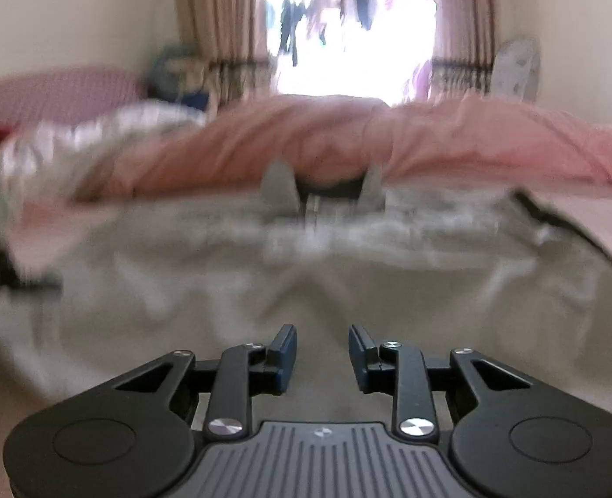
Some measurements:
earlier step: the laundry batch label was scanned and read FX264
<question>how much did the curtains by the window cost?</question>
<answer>i can't tell what the curtains cost from a photo.</answer>
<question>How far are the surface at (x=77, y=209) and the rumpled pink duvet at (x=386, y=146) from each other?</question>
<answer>62.8 centimetres</answer>
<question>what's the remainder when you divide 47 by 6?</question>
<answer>it's 5</answer>
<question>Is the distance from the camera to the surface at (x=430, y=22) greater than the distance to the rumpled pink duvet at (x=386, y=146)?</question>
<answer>yes</answer>
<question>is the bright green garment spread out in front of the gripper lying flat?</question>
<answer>it's grey, not green, but yes</answer>
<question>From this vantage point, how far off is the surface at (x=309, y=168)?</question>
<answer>61.8 centimetres</answer>
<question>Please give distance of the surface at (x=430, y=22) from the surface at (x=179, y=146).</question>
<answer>226.8 centimetres</answer>
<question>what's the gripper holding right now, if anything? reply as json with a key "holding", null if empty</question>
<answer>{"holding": null}</answer>
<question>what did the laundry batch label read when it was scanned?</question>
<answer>the laundry batch label read FX264.</answer>
